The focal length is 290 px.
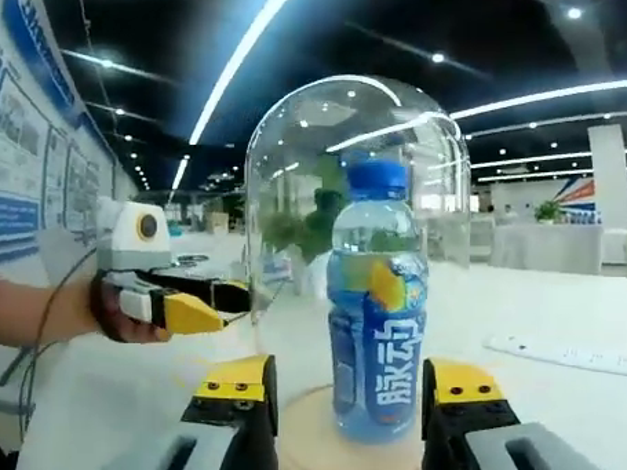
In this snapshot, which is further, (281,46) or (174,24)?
(281,46)

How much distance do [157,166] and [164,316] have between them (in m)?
5.983

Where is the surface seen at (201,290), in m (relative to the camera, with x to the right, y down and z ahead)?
(-0.105, 0.052, 0.257)

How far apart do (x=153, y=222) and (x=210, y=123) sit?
4.815 meters

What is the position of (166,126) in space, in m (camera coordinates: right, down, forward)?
(-2.533, -1.763, 4.233)

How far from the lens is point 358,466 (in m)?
0.158

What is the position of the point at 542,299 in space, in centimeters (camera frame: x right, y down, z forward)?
(50.3, 15.6, 49.6)

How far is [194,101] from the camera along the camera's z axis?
11.772 feet

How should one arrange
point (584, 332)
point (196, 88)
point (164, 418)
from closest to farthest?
1. point (164, 418)
2. point (584, 332)
3. point (196, 88)

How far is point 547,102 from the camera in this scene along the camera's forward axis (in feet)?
8.969

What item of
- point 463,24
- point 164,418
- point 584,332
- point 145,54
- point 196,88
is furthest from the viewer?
point 196,88

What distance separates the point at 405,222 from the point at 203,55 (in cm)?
344.9

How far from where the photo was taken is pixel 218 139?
16.498ft

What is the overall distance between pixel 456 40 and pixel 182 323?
10.771 feet

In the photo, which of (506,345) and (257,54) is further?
(257,54)

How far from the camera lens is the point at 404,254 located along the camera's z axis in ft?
0.559

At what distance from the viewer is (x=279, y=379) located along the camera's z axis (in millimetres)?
321

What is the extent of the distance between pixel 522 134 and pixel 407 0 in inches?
128.47

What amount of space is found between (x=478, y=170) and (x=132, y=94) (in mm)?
5788

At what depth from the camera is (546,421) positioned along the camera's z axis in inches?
6.32

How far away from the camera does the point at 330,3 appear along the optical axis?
2.031m

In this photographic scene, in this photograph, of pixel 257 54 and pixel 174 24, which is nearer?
pixel 174 24

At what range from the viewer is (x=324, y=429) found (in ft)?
0.681
